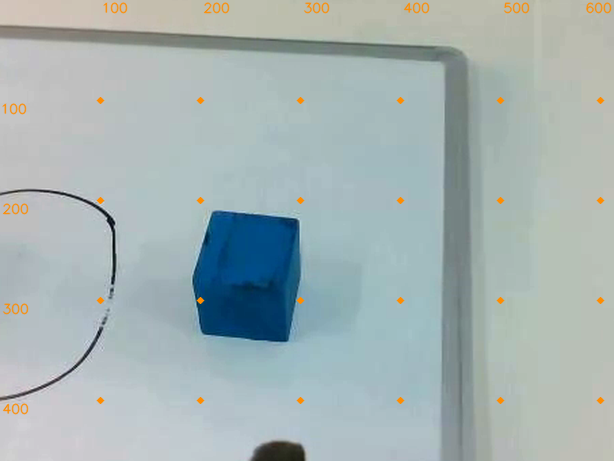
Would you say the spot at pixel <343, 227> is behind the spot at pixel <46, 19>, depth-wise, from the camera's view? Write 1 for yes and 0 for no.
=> 0
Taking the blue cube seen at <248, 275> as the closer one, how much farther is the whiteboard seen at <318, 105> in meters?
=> 0.175
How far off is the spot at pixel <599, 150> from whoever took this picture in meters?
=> 0.567
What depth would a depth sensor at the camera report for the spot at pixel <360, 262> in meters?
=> 0.496
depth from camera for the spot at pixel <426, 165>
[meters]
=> 0.553
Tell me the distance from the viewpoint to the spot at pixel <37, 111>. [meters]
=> 0.604
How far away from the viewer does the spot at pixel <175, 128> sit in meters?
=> 0.587
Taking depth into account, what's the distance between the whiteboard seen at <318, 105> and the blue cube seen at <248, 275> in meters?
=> 0.212
